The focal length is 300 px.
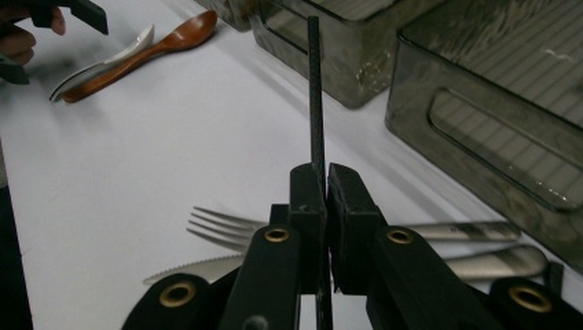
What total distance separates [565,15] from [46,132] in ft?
1.612

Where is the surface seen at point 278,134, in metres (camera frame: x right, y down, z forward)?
(-0.010, -0.025, 0.241)

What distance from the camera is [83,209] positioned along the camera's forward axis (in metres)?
0.232

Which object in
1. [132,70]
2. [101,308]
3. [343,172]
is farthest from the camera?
[132,70]

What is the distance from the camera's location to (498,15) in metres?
0.231

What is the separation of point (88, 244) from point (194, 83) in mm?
169

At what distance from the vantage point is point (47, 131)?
11.59 inches

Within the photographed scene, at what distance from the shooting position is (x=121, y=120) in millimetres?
284

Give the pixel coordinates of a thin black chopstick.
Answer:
(315, 88)

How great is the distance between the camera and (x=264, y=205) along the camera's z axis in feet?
0.677

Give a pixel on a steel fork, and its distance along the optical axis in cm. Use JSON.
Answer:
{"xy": [227, 227], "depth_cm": 20.2}

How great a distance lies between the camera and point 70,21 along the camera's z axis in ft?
1.395

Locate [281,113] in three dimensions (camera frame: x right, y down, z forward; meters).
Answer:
(-0.008, -0.044, 0.253)

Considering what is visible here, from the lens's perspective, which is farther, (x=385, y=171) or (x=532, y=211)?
(x=385, y=171)

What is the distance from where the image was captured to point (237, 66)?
0.301m

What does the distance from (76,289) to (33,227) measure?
76 millimetres

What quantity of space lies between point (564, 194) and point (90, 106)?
40.0cm

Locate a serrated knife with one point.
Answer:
[198,270]

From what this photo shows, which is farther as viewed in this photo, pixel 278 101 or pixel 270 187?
pixel 278 101

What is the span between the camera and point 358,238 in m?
0.073
